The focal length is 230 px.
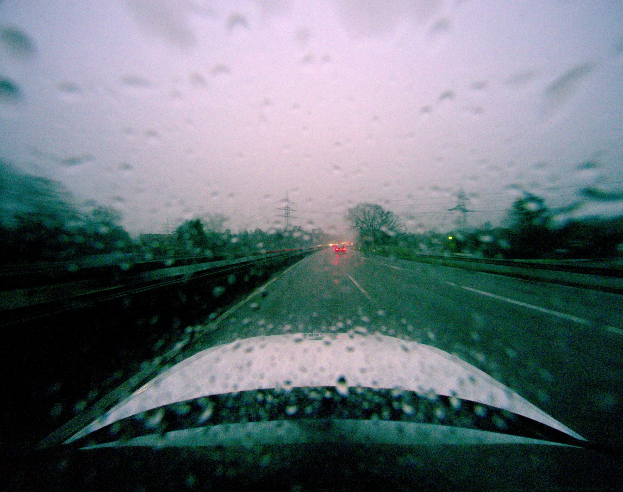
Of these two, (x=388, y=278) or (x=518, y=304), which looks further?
(x=388, y=278)

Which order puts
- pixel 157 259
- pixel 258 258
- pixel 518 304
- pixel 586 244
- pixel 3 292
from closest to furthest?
pixel 3 292, pixel 157 259, pixel 518 304, pixel 258 258, pixel 586 244

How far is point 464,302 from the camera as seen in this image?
6262 mm

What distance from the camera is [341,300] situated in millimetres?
6603

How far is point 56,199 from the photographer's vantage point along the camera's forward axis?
1778cm

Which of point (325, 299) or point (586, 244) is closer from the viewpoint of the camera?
point (325, 299)

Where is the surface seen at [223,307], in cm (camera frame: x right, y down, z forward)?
(-238, 159, 597)

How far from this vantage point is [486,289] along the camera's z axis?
807 centimetres

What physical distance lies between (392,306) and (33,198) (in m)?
24.5

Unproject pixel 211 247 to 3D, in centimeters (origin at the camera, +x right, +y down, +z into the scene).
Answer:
(-2054, 55, 4571)

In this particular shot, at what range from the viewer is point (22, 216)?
16.5 metres

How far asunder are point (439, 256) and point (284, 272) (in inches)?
556

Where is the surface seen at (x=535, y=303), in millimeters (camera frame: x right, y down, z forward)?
(5736, 1513, 6075)

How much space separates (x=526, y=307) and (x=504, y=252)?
4826cm

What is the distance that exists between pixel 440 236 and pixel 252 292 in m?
81.5

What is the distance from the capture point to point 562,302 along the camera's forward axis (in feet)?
20.2

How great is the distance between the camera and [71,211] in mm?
19044

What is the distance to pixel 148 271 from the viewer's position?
4.75m

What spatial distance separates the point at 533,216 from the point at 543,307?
52.7 m

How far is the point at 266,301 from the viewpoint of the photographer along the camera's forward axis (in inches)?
258

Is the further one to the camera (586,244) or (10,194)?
(586,244)

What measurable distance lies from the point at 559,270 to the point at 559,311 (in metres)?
6.66

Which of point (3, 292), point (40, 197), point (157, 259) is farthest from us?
point (40, 197)
